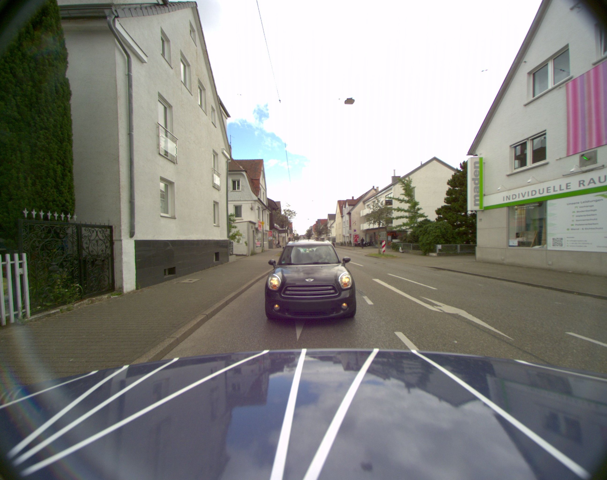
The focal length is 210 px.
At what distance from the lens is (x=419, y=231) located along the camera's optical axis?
745 inches

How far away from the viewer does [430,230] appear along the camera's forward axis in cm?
1774

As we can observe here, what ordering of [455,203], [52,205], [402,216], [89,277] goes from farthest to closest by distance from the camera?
[402,216] → [455,203] → [89,277] → [52,205]

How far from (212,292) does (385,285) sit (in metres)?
5.99

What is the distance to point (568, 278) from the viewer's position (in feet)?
26.6

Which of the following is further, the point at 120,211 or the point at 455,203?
the point at 455,203

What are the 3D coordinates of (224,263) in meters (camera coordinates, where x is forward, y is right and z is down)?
(13.69, -5.12, 1.34)

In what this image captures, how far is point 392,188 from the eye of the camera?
3103cm

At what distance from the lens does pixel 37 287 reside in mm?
4445

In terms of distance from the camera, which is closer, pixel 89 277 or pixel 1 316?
pixel 1 316

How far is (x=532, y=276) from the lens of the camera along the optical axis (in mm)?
8632

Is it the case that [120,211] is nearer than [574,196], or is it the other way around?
[120,211]

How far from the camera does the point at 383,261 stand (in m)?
16.8

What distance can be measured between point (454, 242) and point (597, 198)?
1032 centimetres

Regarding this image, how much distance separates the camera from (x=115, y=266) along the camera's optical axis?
5.70 metres

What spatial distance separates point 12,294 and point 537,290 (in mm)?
12983

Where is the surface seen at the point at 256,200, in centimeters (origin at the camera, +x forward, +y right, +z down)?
(2322, -522, -452)

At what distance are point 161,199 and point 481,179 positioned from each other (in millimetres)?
16431

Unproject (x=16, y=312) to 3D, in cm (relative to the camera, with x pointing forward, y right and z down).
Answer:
(368, -498, 120)

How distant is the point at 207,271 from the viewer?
10.9m

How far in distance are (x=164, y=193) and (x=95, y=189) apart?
255 cm

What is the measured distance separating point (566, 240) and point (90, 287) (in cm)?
1629

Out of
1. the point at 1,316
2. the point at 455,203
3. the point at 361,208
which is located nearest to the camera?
the point at 1,316
